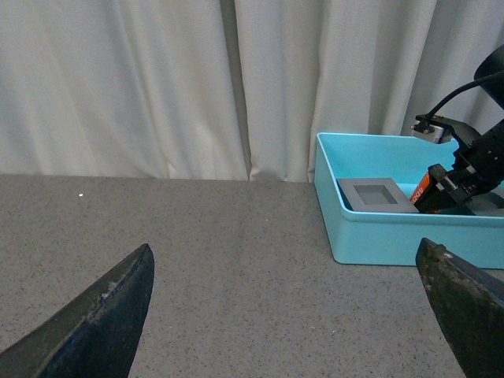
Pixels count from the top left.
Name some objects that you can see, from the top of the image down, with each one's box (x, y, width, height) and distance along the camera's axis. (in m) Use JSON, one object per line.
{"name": "white curtain", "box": [0, 0, 504, 181], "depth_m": 0.543}
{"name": "light blue bin", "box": [315, 133, 189, 136], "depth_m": 0.415}
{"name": "gray box", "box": [337, 178, 81, 35], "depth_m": 0.472}

